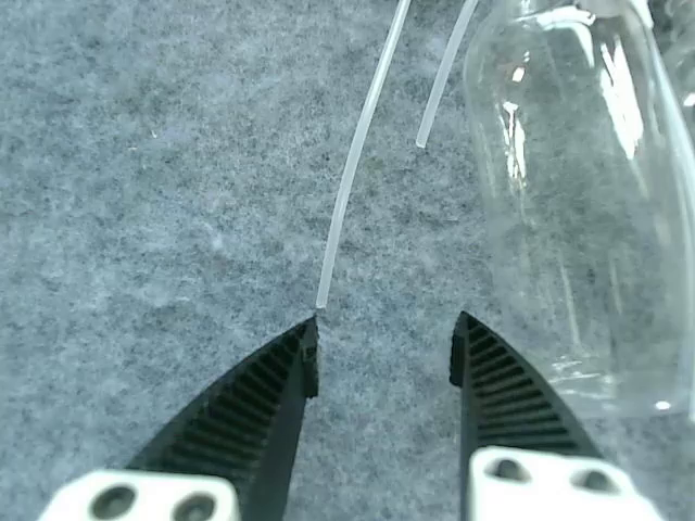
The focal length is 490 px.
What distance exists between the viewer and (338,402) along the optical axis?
13.4 centimetres

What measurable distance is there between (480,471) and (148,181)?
4.66 inches

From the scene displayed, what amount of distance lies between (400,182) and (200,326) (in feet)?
0.23

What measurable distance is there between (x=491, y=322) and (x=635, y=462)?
0.05m

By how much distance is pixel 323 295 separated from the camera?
0.449 feet

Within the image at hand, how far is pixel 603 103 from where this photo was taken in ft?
0.44

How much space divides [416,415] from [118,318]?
88 millimetres

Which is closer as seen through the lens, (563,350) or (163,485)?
(163,485)

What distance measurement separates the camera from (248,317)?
138 mm

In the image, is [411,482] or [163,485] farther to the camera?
[411,482]

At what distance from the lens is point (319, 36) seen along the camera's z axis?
0.469ft

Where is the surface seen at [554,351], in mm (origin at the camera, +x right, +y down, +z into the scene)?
(55, 24, 131)

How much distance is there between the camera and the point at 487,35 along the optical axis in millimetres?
140

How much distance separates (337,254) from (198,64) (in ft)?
0.23

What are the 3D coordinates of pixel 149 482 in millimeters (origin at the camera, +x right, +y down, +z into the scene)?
(-28, 31, 69)

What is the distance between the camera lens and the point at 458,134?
138mm

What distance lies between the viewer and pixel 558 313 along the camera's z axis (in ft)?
0.43

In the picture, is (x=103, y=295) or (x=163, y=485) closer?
(x=163, y=485)

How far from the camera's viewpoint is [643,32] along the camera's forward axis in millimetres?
136

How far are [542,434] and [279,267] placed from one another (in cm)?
8.0

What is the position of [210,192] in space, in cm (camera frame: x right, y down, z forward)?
(-4.0, -1.9, 14.2)
